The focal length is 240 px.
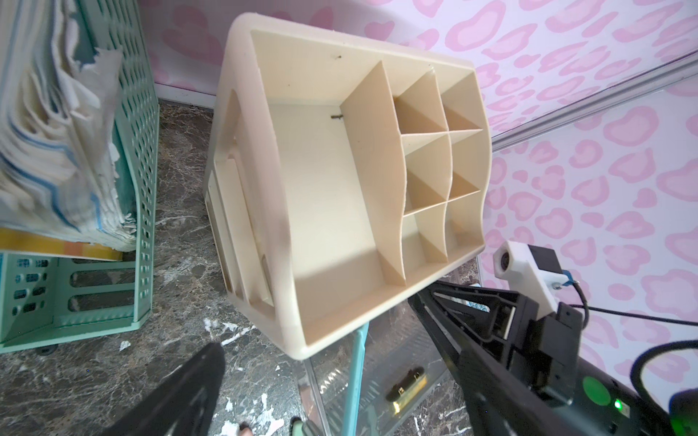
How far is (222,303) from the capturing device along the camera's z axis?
33.8 cm

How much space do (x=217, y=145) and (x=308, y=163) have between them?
0.227 ft

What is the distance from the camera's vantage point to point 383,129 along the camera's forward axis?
6.58 inches

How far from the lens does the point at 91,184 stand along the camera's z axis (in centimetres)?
10.8

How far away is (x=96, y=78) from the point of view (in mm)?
102

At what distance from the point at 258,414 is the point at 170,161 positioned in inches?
13.70

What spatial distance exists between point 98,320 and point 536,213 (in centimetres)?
87.2

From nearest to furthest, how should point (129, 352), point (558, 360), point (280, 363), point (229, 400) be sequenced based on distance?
1. point (558, 360)
2. point (129, 352)
3. point (229, 400)
4. point (280, 363)

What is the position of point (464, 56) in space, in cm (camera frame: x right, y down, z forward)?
(19.1, -23.3, 37.6)

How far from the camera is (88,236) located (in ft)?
0.500

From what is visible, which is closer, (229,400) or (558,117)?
(229,400)

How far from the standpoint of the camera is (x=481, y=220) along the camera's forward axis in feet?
0.762

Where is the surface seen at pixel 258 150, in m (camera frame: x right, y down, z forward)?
(-0.036, -0.028, 0.108)

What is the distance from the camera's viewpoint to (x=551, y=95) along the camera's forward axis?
0.508m

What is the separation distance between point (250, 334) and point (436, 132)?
340mm

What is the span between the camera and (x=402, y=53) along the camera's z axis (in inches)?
6.38

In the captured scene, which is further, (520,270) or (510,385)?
(520,270)
